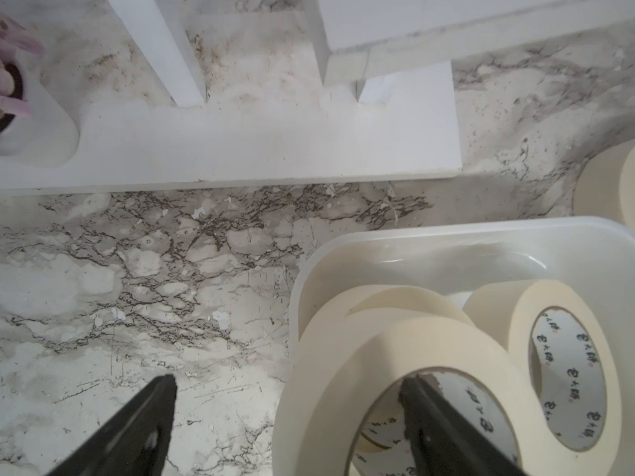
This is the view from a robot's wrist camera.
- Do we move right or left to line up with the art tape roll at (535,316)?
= right
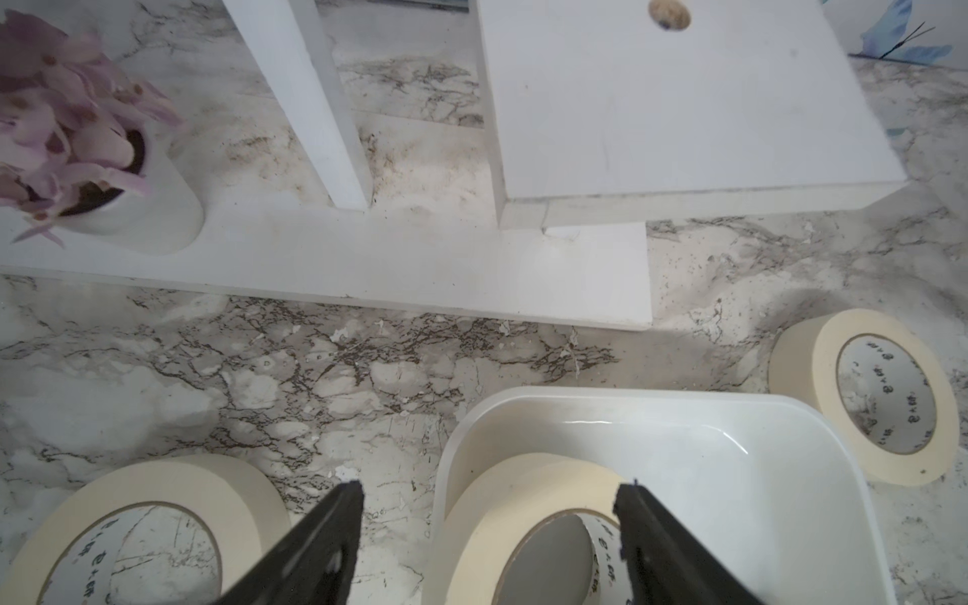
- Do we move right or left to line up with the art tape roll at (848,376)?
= right
